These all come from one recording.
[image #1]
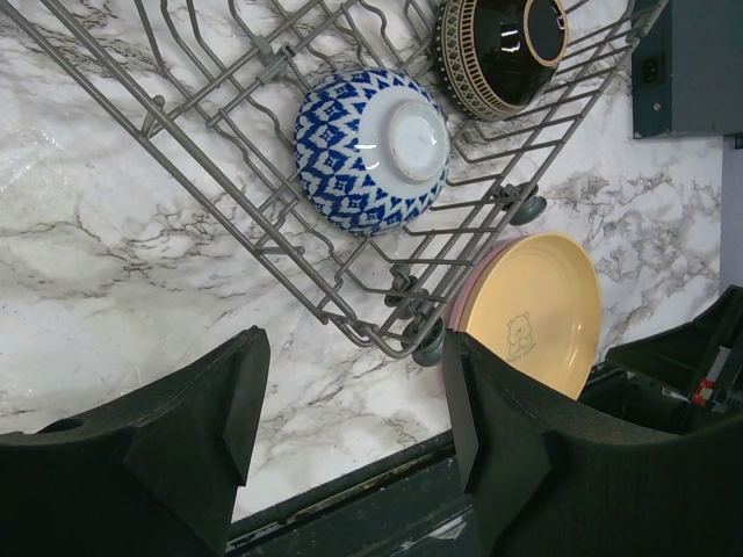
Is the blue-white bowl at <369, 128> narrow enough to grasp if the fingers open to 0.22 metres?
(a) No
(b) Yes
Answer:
b
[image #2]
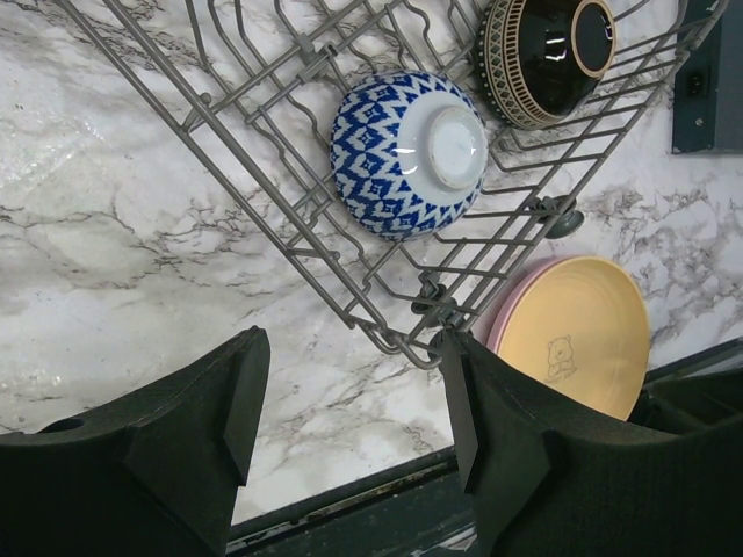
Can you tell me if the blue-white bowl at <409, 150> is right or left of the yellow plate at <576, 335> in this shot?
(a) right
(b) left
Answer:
b
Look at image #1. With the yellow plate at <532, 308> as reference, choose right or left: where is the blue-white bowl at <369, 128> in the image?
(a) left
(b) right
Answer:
a
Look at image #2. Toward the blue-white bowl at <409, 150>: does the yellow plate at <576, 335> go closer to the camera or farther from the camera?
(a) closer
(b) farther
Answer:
a
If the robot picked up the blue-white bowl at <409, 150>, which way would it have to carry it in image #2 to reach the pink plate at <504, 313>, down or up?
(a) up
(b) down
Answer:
b
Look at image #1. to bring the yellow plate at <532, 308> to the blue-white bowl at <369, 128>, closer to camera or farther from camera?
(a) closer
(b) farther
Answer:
a
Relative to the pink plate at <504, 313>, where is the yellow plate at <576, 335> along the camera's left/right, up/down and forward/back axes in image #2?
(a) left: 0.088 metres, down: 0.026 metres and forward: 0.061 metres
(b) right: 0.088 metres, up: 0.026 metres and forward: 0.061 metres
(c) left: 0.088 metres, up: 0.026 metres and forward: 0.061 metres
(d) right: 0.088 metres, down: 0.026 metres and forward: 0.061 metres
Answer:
d
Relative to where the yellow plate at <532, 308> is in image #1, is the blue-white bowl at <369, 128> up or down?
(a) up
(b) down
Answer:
a
